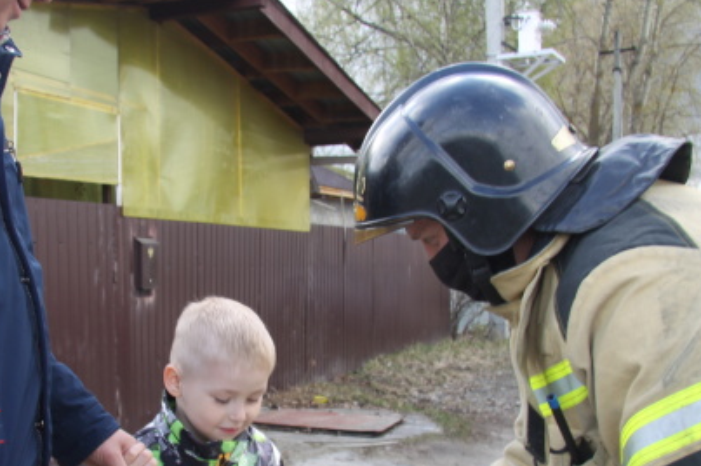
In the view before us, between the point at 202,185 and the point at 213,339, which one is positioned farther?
the point at 202,185

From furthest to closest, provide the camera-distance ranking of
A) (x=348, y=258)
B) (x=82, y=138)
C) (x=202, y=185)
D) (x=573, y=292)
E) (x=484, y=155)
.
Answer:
(x=348, y=258), (x=202, y=185), (x=82, y=138), (x=484, y=155), (x=573, y=292)

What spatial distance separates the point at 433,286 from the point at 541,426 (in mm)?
18067

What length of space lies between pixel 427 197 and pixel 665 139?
450 millimetres

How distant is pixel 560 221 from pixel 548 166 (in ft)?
0.59

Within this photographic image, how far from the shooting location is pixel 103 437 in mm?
2180

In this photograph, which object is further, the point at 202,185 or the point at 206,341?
the point at 202,185

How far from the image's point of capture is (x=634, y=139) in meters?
1.90

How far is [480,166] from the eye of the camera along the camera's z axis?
1.92m

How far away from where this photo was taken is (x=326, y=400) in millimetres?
11484

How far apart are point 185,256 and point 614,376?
8.17 meters

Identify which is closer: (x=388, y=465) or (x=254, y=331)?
(x=254, y=331)

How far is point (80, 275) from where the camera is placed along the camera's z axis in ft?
25.3

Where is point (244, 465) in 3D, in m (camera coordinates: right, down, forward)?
(-0.29, 0.64, 2.60)

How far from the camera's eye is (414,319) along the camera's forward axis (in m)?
18.3

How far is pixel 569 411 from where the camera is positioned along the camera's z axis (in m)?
1.69

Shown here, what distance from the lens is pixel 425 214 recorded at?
196 cm

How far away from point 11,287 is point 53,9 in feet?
21.1

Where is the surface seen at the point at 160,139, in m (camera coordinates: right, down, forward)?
(-1.79, -0.87, 9.01)

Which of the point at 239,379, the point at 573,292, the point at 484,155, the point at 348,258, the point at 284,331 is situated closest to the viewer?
the point at 573,292

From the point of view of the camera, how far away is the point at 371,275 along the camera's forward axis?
15806 millimetres

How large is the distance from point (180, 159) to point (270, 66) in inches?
68.3

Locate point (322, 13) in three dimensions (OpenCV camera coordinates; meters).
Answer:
(-0.67, -5.00, 22.41)
